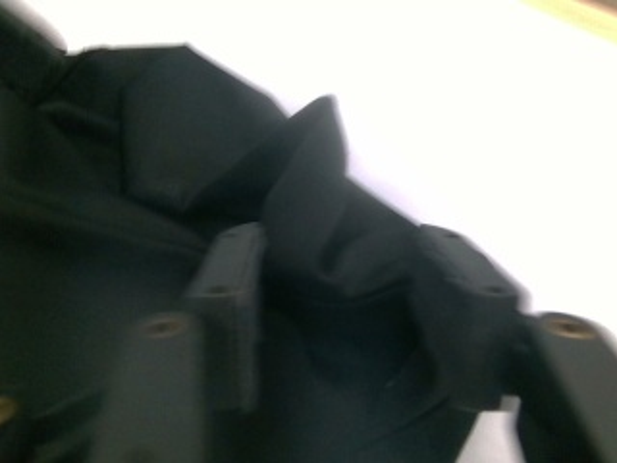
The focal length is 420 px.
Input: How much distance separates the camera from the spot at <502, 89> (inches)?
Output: 8.8 inches.
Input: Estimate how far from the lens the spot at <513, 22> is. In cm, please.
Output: 26.8 centimeters.
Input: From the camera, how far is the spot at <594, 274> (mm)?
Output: 159 millimeters.
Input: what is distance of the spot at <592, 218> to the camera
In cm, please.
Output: 17.5 centimeters.
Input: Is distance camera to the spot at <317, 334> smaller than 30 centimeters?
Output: Yes.
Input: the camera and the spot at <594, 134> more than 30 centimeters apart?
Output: No.
